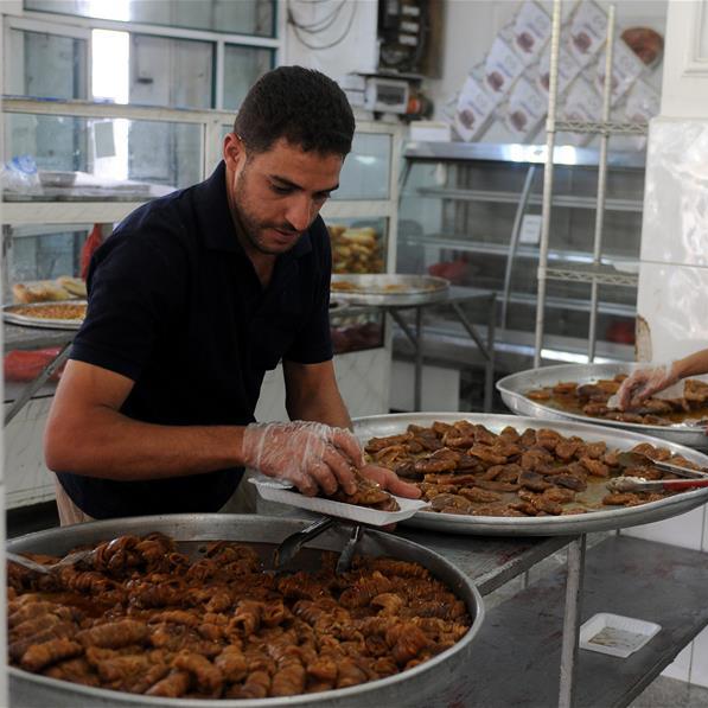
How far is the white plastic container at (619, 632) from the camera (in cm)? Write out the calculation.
Opposite edges: (580, 626), (651, 640)
Actual span ≈ 20.3 cm
Span in pixels = √((651 - 580)² + (640 - 626)²) = 72 px
Focal length ≈ 1120 px
Distance from the camera = focal length × actual span / span in pixels = 1120 × 20.3 / 72 = 315.8 cm
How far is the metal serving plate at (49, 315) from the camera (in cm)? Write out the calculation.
Opposite edges: (2, 315), (84, 315)
Actual span ≈ 32.0 cm
Span in pixels = 84 - 2 = 82 px
Distance from the camera = focal length × actual span / span in pixels = 1120 × 32.0 / 82 = 437.1 cm
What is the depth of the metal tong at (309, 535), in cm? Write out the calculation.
Opposite edges: (279, 544), (358, 545)
Actual span ≈ 12.7 cm
Span in pixels = √((358 - 279)² + (545 - 544)²) = 79 px
Distance from the camera = focal length × actual span / span in pixels = 1120 × 12.7 / 79 = 180.1 cm
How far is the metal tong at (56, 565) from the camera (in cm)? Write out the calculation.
Opposite edges: (5, 558), (92, 556)
Actual span ≈ 12.6 cm
Span in pixels = √((92 - 5)² + (558 - 556)²) = 87 px
Distance from the camera = focal length × actual span / span in pixels = 1120 × 12.6 / 87 = 162.2 cm
